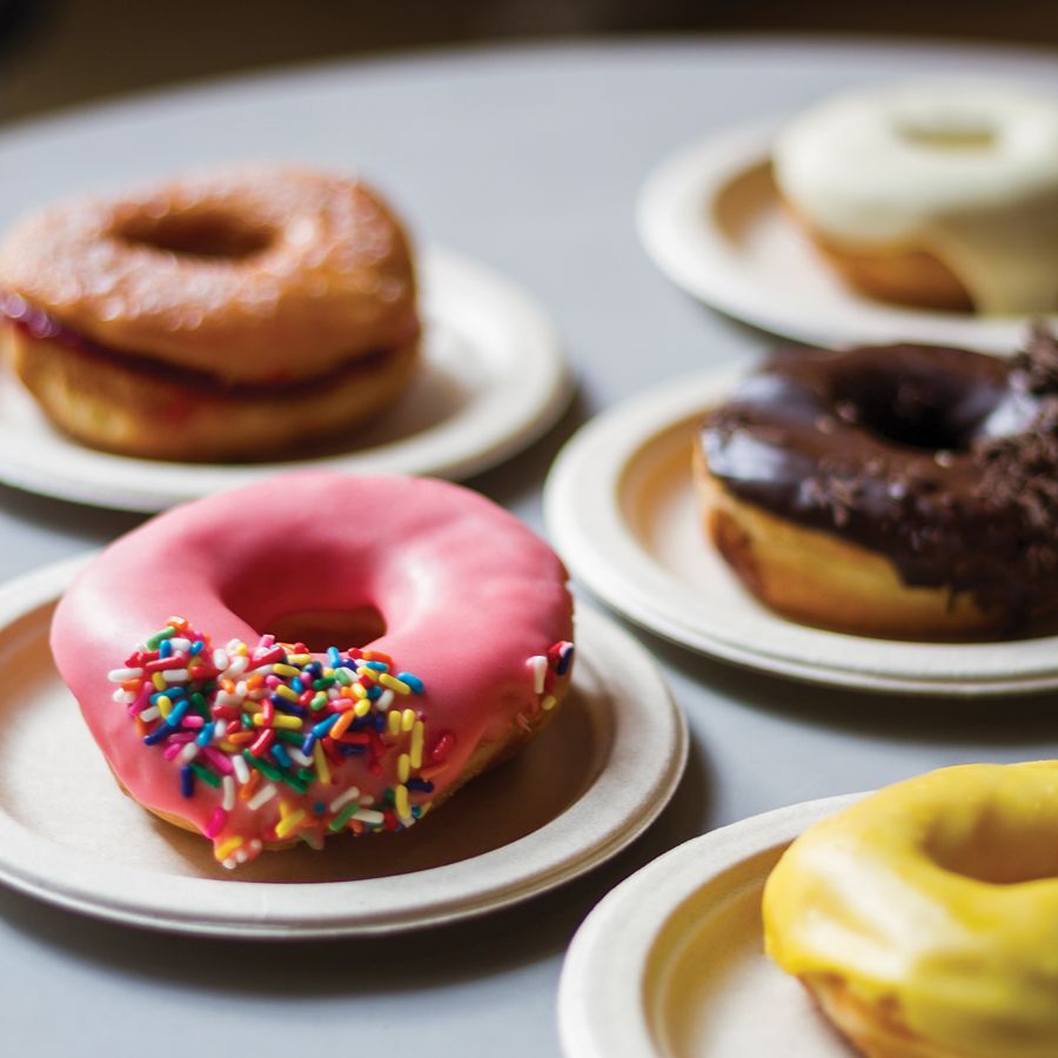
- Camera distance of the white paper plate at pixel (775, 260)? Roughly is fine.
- The depth of the white paper plate at pixel (775, 260) is 64 cm.
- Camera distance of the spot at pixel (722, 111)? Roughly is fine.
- The depth of the spot at pixel (722, 111) is 73 cm.
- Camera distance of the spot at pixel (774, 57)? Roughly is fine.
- The depth of the spot at pixel (774, 57) is 78 cm.
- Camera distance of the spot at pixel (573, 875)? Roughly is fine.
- The depth of the spot at pixel (573, 875) is 40 cm.
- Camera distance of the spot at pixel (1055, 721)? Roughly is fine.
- The depth of the spot at pixel (1055, 721) is 45 cm.
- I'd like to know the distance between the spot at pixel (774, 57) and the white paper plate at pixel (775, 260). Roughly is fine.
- The segment joining the spot at pixel (774, 57) and the white paper plate at pixel (775, 260) has a length of 16 cm.
